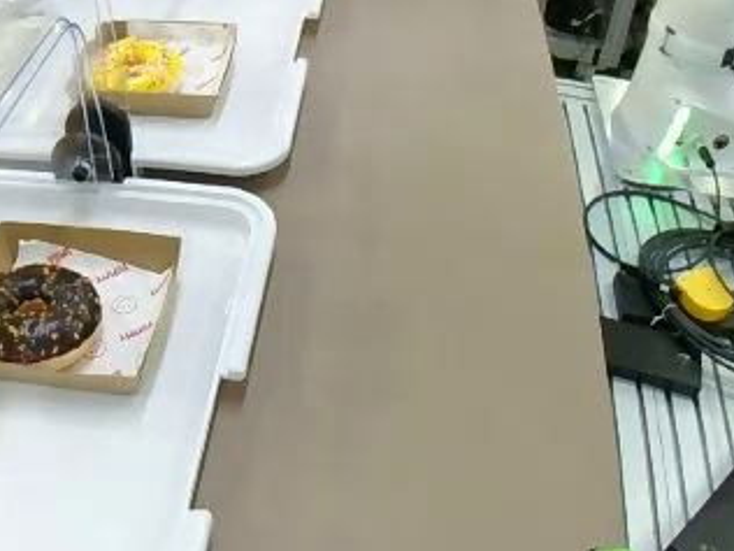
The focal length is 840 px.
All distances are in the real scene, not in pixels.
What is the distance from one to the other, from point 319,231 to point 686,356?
393 mm

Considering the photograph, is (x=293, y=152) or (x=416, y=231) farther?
(x=293, y=152)

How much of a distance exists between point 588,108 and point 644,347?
43.5 centimetres

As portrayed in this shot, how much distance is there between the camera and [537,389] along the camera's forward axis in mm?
568

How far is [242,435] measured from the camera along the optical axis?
0.52 metres

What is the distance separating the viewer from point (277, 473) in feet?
1.64

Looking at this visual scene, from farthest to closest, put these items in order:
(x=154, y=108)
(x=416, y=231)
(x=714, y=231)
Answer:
(x=714, y=231) > (x=154, y=108) > (x=416, y=231)

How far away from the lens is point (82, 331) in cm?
52.8

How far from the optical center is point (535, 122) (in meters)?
0.80

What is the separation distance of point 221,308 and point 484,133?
330 millimetres

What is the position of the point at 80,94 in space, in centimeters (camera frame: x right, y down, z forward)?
(-21.5, -14.1, 60.7)

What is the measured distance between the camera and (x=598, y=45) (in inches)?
102.34

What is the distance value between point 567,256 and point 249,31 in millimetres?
417

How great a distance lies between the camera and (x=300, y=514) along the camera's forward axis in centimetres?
48.2

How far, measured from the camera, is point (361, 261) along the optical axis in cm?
64.0

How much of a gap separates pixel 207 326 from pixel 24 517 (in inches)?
7.14

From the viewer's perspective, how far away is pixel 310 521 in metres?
0.48

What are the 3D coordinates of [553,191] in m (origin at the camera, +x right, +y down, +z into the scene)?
(0.165, -0.074, 0.727)

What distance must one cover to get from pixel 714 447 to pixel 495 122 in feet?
1.21

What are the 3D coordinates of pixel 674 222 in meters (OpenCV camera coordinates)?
(0.364, -0.067, 0.951)

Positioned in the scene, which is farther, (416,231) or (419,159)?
(419,159)

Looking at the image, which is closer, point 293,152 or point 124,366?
point 124,366

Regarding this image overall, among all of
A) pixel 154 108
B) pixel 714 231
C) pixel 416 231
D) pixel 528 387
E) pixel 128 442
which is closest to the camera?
pixel 128 442
